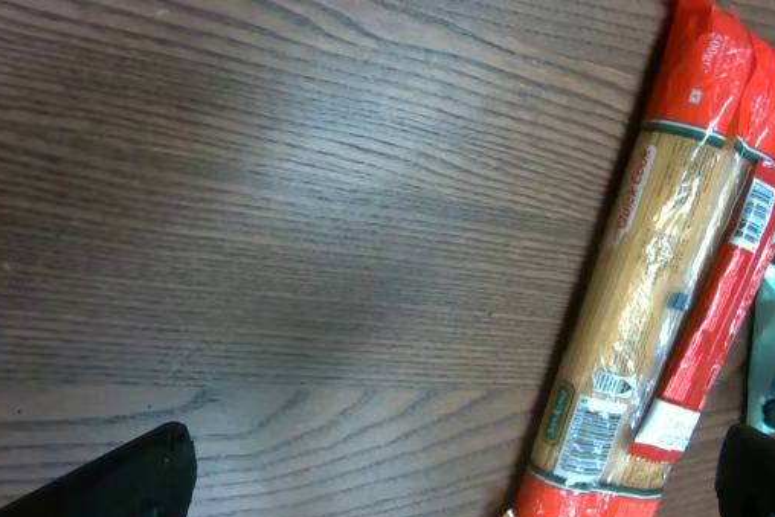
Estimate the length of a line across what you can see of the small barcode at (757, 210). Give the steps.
Physical size ≈ 3.2 cm
Edge pixels: (743, 248), (767, 185)
Size in pixels = √((767 − 743)² + (248 − 185)²) = 67 px
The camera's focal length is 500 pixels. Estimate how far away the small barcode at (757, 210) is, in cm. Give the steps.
Depth = focal length × physical size ÷ size in pixels = 500 × 3.2 ÷ 67 = 23.9 cm
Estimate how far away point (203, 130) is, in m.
0.181
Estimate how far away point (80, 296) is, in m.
0.178
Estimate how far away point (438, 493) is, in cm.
25.6
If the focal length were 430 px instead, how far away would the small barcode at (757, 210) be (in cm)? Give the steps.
Depth = focal length × physical size ÷ size in pixels = 430 × 3.2 ÷ 67 = 20.5 cm
